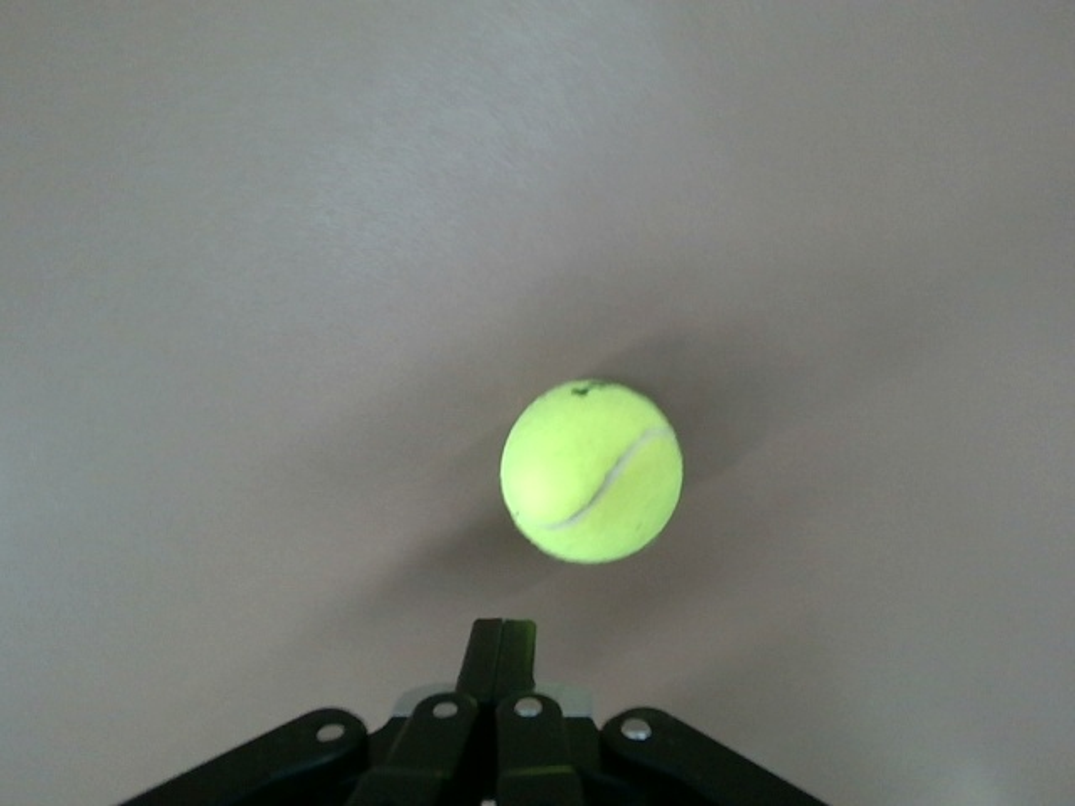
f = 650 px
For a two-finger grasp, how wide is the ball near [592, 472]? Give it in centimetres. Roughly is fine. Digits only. 7
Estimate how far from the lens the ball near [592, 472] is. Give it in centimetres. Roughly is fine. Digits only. 22
